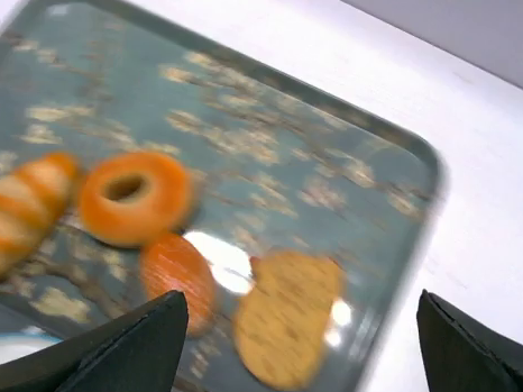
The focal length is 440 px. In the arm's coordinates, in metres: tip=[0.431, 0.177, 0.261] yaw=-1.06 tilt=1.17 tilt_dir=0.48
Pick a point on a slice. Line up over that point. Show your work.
Slice: at (286, 318)
Going straight down, the gripper lands at: (288, 347)
Gap right in the picture ≈ -0.002 m
Gap up in the picture ≈ 0.023 m
Picture right, in the arm's axes = (cos(yaw), sin(yaw)) = (cos(-1.06), sin(-1.06)) = (0.489, -0.872)
Picture up, in the arm's axes = (-sin(yaw), cos(yaw)) = (0.872, 0.489)
Move = gap right × picture right + gap up × picture up = -0.002 × (0.489, -0.872) + 0.023 × (0.872, 0.489) = (0.019, 0.013) m
Target = tip + move = (0.431, 0.177) + (0.019, 0.013) = (0.450, 0.190) m
Length of the move = √(0.019² + 0.013²) = 0.023 m
Lined up already (within 0.02 m)? 0.023 ≥ 0.02, so no
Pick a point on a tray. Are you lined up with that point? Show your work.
Tray: at (398, 191)
Going straight down, the gripper lands at: (288, 347)
Gap right in the picture ≈ 0.103 m
Gap up in the picture ≈ 0.151 m
Picture right, in the arm's axes = (cos(yaw), sin(yaw)) = (cos(-1.06), sin(-1.06)) = (0.489, -0.872)
Picture up, in the arm's axes = (-sin(yaw), cos(yaw)) = (0.872, 0.489)
Move = gap right × picture right + gap up × picture up = 0.103 × (0.489, -0.872) + 0.151 × (0.872, 0.489) = (0.182, -0.016) m
Target = tip + move = (0.431, 0.177) + (0.182, -0.016) = (0.613, 0.161) m
Length of the move = √(0.182² + (-0.016)²) = 0.183 m
Lined up (within 0.02 m)? 0.183 ≥ 0.02, so no
